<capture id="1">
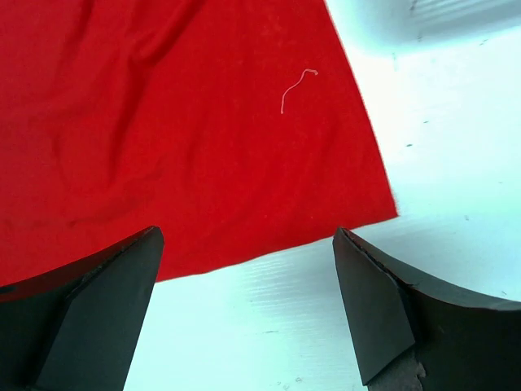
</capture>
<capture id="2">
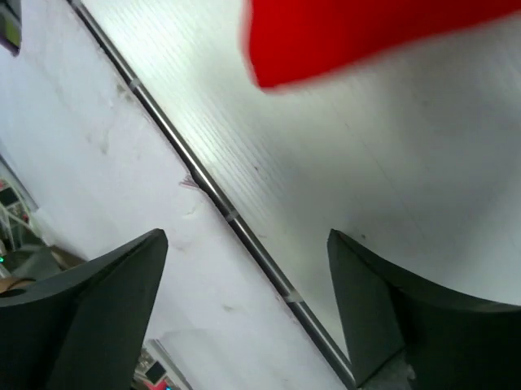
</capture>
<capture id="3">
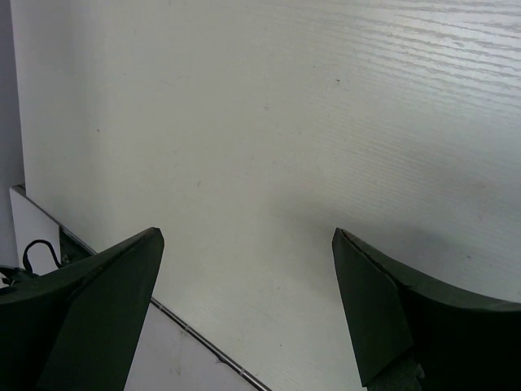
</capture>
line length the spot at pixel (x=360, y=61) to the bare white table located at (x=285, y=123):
80 millimetres
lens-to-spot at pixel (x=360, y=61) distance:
239 millimetres
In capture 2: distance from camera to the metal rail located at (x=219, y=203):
192 millimetres
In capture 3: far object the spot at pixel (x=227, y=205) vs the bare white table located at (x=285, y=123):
the spot at pixel (x=227, y=205)
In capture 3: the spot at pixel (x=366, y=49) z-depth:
236 millimetres
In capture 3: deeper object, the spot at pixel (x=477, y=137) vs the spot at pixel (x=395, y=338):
the spot at pixel (x=477, y=137)
